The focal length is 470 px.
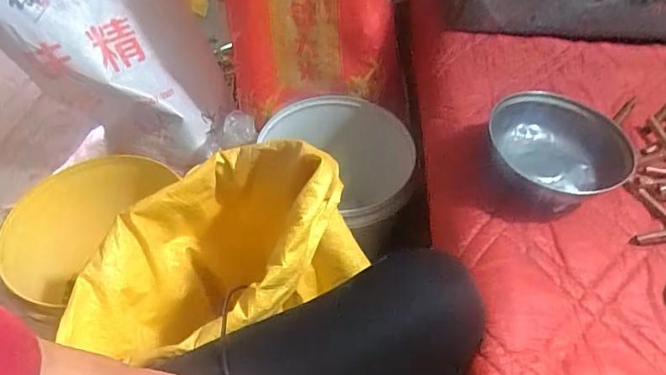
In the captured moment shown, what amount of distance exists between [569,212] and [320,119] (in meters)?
0.515

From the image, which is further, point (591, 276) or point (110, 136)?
point (110, 136)

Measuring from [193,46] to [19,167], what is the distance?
0.585m

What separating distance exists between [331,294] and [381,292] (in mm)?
42

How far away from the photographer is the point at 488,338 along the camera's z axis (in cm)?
38.9

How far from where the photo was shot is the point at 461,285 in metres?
0.374

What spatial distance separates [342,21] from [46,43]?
510 mm

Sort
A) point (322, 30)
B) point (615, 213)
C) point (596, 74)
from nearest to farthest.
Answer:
point (615, 213)
point (596, 74)
point (322, 30)

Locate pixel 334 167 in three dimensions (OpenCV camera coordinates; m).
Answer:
(0.002, -0.022, 0.525)

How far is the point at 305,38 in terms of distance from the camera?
82.6 centimetres

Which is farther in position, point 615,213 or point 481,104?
point 481,104

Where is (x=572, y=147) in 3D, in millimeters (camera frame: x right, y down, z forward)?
(269, -45, 527)

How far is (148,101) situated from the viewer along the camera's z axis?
2.889ft

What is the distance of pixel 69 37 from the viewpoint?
0.817 meters

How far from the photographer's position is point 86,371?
298 millimetres

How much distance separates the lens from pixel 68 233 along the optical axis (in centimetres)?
85.9

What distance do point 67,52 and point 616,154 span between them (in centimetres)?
85.6

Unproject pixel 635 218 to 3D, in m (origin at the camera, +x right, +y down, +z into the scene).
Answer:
(0.308, 0.032, 0.479)

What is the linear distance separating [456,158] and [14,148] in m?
1.276

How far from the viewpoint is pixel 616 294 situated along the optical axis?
42.8 centimetres

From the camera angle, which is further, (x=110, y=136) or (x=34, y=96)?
(x=34, y=96)

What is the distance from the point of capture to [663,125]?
1.884ft

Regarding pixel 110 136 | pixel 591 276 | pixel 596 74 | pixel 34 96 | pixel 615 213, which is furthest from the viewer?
pixel 34 96
